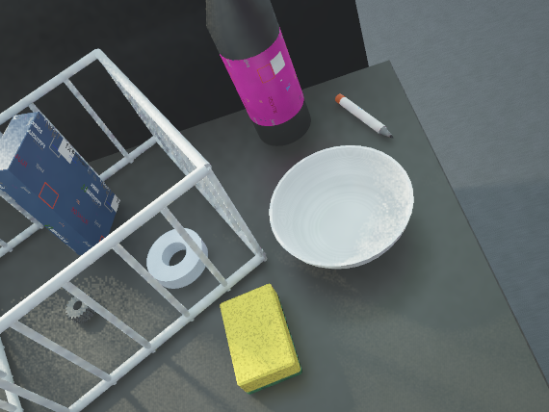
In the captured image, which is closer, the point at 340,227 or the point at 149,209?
the point at 149,209

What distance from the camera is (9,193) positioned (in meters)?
0.57

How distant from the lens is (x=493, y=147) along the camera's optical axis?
1.48 meters

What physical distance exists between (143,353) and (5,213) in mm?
375

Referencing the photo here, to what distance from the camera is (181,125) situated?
113.8 centimetres

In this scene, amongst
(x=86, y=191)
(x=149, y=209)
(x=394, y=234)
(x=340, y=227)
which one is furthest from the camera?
(x=86, y=191)

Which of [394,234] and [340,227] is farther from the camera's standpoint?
[340,227]

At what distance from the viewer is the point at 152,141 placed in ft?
2.46

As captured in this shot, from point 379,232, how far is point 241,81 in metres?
0.23

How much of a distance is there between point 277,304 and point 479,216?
1.00 m

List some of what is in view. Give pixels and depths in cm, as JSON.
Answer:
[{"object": "sponge", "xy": [259, 340], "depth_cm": 50.3}, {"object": "bowl", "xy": [341, 206], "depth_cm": 59.5}, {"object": "box", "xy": [52, 182], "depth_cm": 58.9}, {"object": "marker", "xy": [362, 115], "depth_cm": 65.4}]

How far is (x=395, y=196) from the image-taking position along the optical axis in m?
0.56

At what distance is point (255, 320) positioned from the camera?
51.6cm

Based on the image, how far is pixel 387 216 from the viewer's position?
564 mm

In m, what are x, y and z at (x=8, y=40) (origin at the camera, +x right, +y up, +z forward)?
(-0.486, 0.301, 0.915)

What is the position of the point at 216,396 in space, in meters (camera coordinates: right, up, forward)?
(-0.058, -0.187, 0.517)

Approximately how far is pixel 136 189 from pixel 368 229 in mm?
337

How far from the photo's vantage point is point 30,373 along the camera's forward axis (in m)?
0.60
